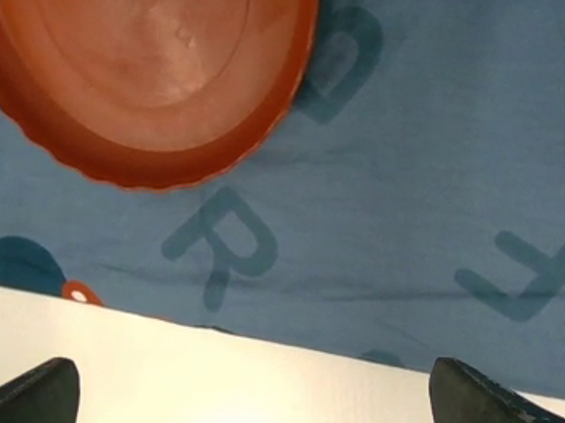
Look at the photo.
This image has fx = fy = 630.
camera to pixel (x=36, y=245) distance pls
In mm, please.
352 mm

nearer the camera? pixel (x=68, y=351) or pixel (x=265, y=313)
Pixel (x=265, y=313)

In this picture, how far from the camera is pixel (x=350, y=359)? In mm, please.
309 mm

